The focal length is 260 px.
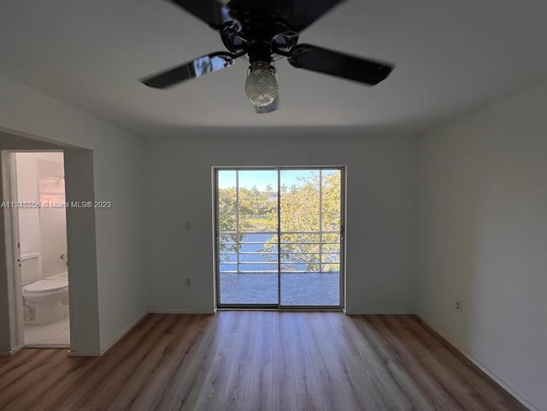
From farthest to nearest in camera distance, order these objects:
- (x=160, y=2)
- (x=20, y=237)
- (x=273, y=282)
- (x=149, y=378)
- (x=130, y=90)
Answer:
(x=273, y=282) > (x=20, y=237) > (x=149, y=378) > (x=130, y=90) > (x=160, y=2)

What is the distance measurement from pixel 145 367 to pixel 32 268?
238cm

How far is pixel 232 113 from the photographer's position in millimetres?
2357

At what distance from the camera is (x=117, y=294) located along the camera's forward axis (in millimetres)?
2803

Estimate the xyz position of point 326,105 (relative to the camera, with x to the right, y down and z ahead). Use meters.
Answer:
(0.44, -0.83, 2.17)

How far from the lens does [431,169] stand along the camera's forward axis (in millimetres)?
3008

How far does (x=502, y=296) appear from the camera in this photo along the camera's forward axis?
81.4 inches

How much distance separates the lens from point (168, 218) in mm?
3391

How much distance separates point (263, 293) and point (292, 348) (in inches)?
57.8

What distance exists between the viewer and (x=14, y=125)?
67.2 inches

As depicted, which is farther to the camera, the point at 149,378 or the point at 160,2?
the point at 149,378

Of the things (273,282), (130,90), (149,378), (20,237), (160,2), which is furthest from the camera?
(273,282)

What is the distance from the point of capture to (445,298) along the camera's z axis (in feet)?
9.07

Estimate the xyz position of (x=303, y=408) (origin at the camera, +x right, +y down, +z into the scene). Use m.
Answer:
(0.22, 1.44, 1.86)

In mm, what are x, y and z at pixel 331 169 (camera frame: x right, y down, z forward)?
(768, -483, 3482)

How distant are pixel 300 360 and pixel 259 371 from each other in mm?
393

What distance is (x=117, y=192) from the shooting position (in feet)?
9.24

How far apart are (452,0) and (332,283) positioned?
151 inches

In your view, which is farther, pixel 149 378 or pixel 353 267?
pixel 353 267

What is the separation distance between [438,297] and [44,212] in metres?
5.11

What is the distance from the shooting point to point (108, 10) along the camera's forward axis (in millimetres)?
1042

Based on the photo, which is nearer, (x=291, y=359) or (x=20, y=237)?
(x=291, y=359)

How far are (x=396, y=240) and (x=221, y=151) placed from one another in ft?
8.21
